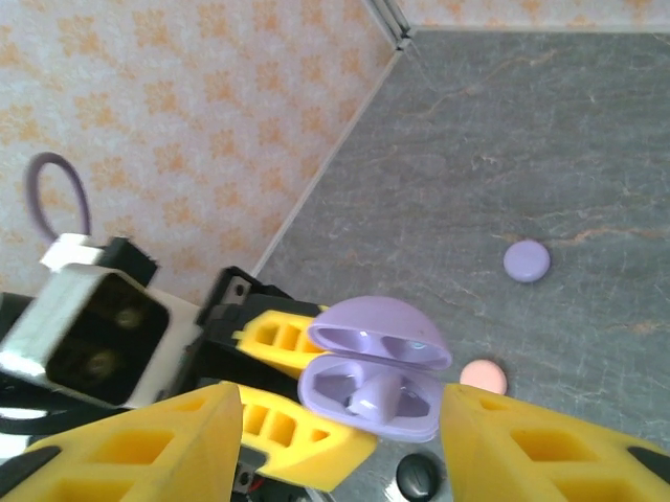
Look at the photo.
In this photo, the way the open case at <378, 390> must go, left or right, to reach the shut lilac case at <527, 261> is right.
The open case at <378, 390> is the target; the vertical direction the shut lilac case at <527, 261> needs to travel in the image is down.
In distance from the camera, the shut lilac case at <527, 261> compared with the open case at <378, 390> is farther.
